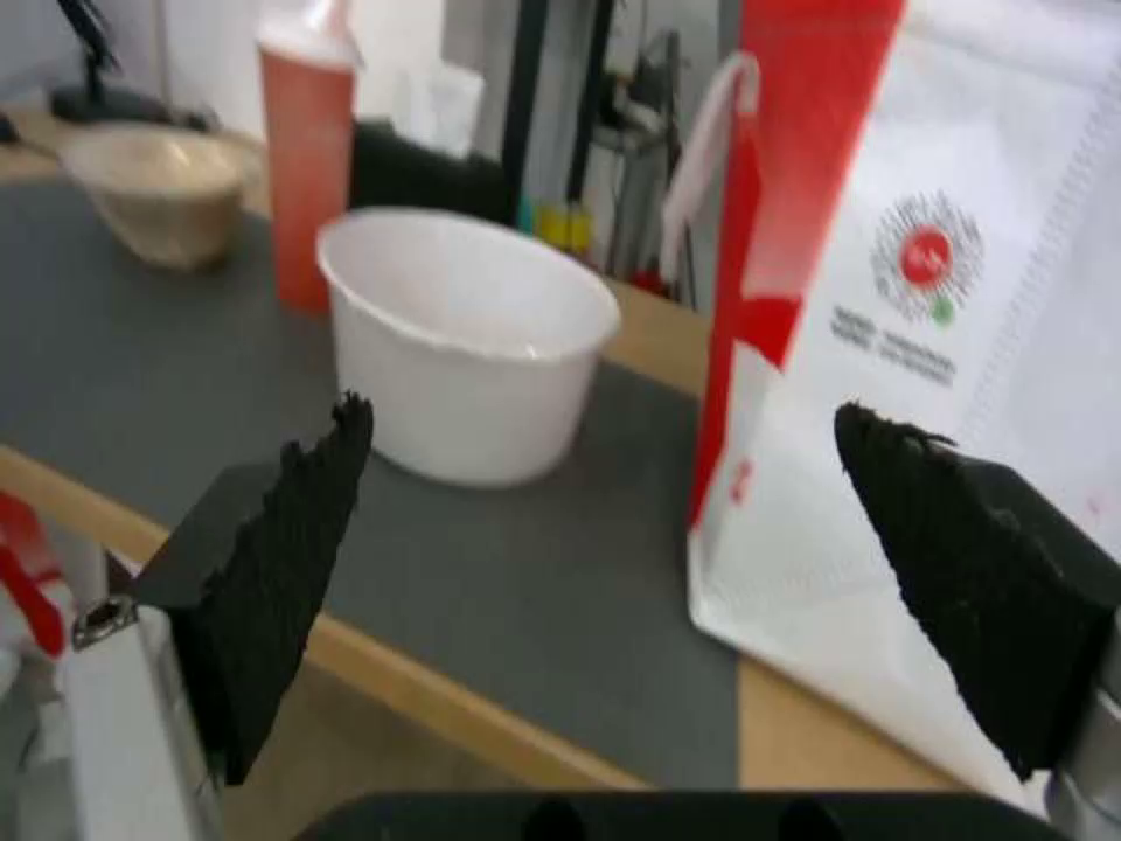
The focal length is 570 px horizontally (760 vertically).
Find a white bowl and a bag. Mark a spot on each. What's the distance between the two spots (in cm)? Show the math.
White bowl: pixel (450, 358), depth ≈ 34.8 cm
Bag: pixel (920, 243), depth ≈ 26.9 cm
Gap across the image ≈ 24.2 cm
Depth gap = 34.8 - 26.9 = 7.9 cm
Total distance = √(gap across the image² + depth gap²) = √(24.2² + 7.9²) = 25.5 cm
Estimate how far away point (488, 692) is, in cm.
29.5
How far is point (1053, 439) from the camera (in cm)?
25.8
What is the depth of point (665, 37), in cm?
271.9
